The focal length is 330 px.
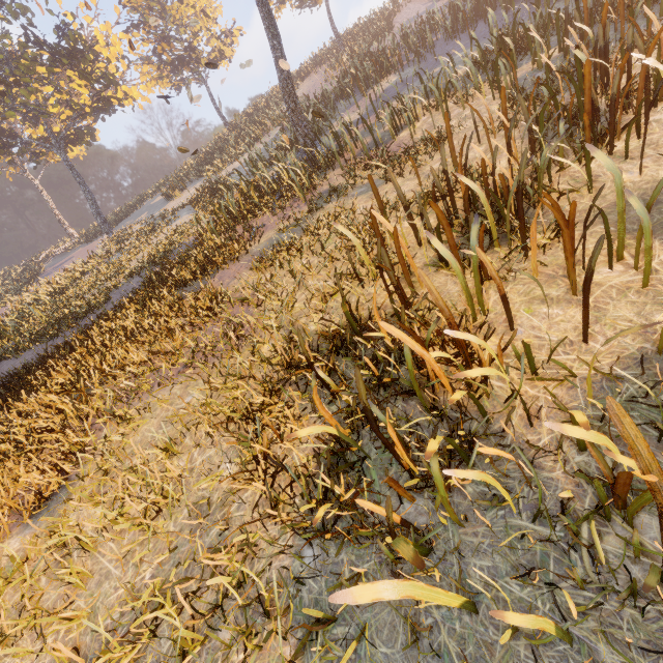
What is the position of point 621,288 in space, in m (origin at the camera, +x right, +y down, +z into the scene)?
(2.52, -0.37, 2.89)

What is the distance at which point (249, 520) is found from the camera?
2961 mm

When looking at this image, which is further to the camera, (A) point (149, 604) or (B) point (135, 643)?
(A) point (149, 604)

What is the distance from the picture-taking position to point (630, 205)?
11.7 ft

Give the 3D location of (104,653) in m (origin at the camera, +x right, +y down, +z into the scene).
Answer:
(-1.82, 2.58, 2.66)

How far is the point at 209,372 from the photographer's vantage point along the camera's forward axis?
522 centimetres

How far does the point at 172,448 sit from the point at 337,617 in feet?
9.25

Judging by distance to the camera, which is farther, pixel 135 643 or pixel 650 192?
pixel 650 192

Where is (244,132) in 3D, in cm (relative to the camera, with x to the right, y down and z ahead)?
(-706, -1628, 2706)

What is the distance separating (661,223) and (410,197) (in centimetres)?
404

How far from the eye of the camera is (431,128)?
8914 millimetres

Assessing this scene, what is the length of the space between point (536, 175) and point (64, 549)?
7954 millimetres

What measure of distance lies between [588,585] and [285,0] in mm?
38225

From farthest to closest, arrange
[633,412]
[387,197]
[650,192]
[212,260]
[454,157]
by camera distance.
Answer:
[212,260]
[387,197]
[454,157]
[650,192]
[633,412]

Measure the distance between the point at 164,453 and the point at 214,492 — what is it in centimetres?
112

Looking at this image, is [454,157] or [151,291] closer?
[454,157]

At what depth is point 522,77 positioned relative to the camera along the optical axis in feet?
27.0

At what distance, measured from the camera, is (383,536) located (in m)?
2.46

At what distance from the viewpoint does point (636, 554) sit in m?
1.67

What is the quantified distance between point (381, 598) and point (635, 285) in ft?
10.4

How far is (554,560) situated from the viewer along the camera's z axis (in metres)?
1.90

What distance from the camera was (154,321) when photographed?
7.87m

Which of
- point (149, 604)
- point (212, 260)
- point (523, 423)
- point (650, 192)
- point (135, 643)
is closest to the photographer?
point (523, 423)
